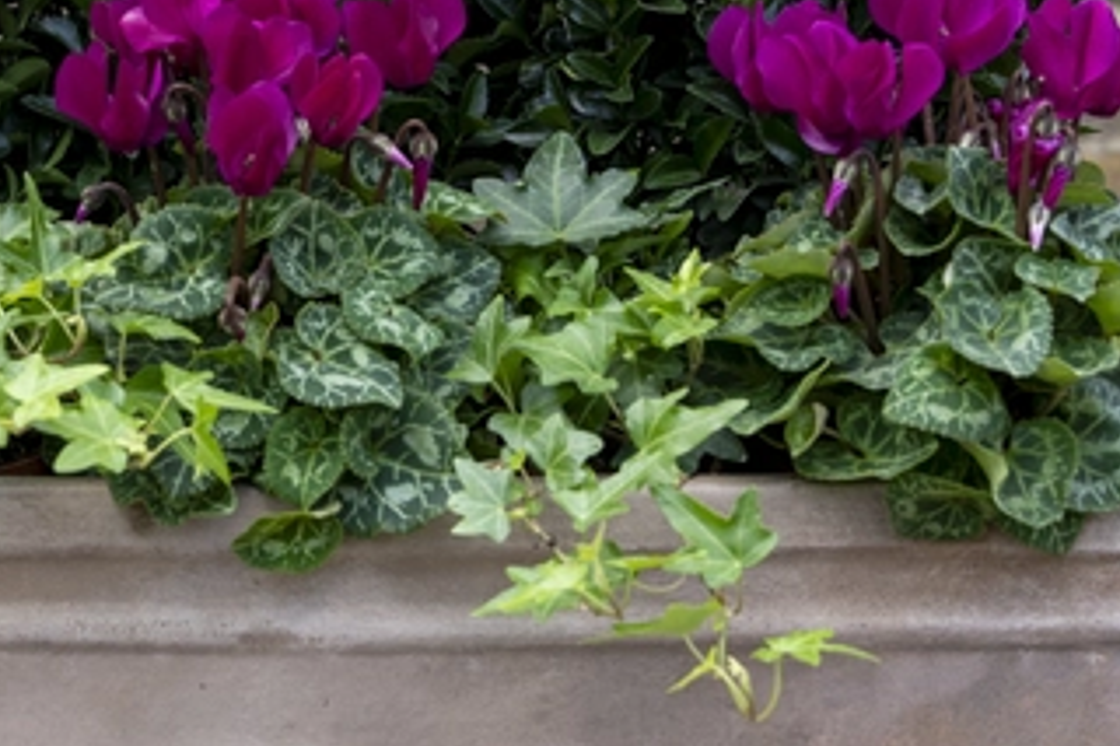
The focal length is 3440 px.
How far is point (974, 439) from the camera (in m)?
1.055
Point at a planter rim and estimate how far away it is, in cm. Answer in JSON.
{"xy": [225, 604], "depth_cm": 108.6}
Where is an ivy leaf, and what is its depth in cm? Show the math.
Position in the image: (561, 201)
Endpoints: (477, 197), (652, 218)
Size in the image = sqrt((652 - 477)^2 + (218 - 197)^2) = 176 px
Physical size: about 5.9 cm
Distance = focal length * physical size / size in the image = 3440 * 5.9 / 176 = 115.3 cm
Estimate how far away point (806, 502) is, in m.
1.082
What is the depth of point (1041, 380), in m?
1.083
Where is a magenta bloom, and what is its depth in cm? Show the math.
Position in the image: (845, 85)
Endpoints: (757, 68), (932, 96)
Size in the image = sqrt((932 - 757)^2 + (96 - 68)^2) = 177 px
Physical size: about 5.6 cm
Distance = focal length * physical size / size in the image = 3440 * 5.6 / 177 = 108.8 cm
